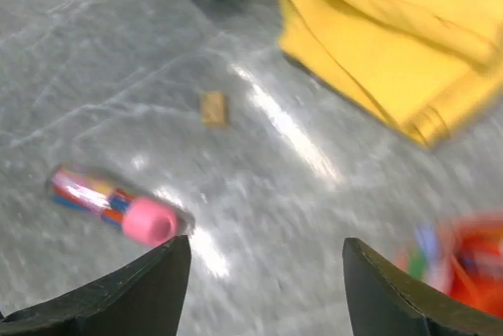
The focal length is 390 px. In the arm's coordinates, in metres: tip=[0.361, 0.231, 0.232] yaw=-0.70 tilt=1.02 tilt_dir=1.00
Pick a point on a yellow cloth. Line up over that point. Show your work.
Yellow cloth: at (420, 39)
Where the gripper would land: (322, 249)
Gap right in the image ≈ 0.092 m
Gap up in the image ≈ 0.185 m
Image right, in the arm's axes = (cos(yaw), sin(yaw)) = (cos(-0.70), sin(-0.70)) = (0.765, -0.644)
Image up, in the arm's axes = (-sin(yaw), cos(yaw)) = (0.644, 0.765)
Move = gap right × image right + gap up × image up = 0.092 × (0.765, -0.644) + 0.185 × (0.644, 0.765) = (0.190, 0.082) m
Target = tip + move = (0.361, 0.231) + (0.190, 0.082) = (0.551, 0.313) m
Distance to move = √(0.190² + 0.082²) = 0.207 m
Already lined up (within 0.02 m)? 0.207 ≥ 0.02, so no
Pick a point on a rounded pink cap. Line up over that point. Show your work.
Rounded pink cap: at (149, 223)
Where the gripper would land: (322, 249)
Gap right in the image ≈ -0.153 m
Gap up in the image ≈ 0.022 m
Image right, in the arm's axes = (cos(yaw), sin(yaw)) = (cos(-0.70), sin(-0.70)) = (0.765, -0.644)
Image up, in the arm's axes = (-sin(yaw), cos(yaw)) = (0.644, 0.765)
Move = gap right × image right + gap up × image up = -0.153 × (0.765, -0.644) + 0.022 × (0.644, 0.765) = (-0.103, 0.115) m
Target = tip + move = (0.361, 0.231) + (-0.103, 0.115) = (0.258, 0.346) m
Distance to move = √((-0.103)² + 0.115²) = 0.154 m
Already lined up (within 0.02 m)? 0.154 ≥ 0.02, so no
